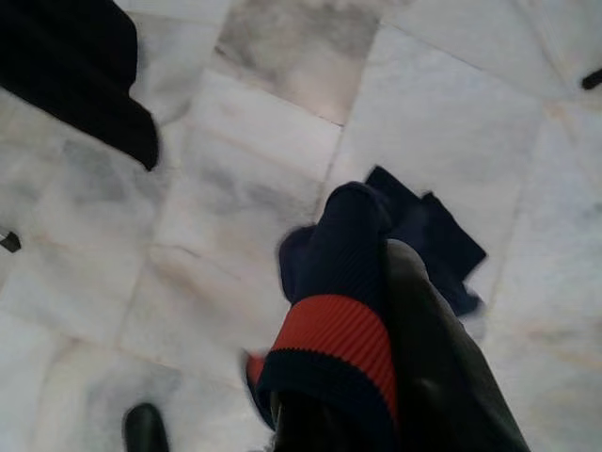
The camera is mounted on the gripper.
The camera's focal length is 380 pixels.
Based on this photo, what's the distance between point column 334, row 111 and point column 49, row 237, in millimetres? No need to be exact. Say it as you would aloud.

Five hundred ninety-five millimetres

Along the viewing direction, how far away is point column 49, row 237, in millimetres? No need to be exact. Say it as you would aloud.

Seven hundred twenty-three millimetres

Let me know the depth of point column 506, row 307. In millimetres, please. No need to be exact. Say it as you would aloud.

Six hundred twelve millimetres

Is point column 407, row 37 in excess of 400 millimetres from the lens?

Yes

Depth estimate for point column 575, row 162, please. In millimetres, please. No need to be exact. Say it as you would aloud.

Six hundred forty-two millimetres

What's the camera's distance to point column 334, row 111, in millimetres? No need to be exact. Say it as you would aloud.

Six hundred ninety-nine millimetres

Less than 2000 millimetres between the lens and point column 203, row 98?

Yes

Depth estimate for point column 216, row 267, please. In millimetres, please. No need to be exact. Say it as you would aloud.

Six hundred seventy millimetres

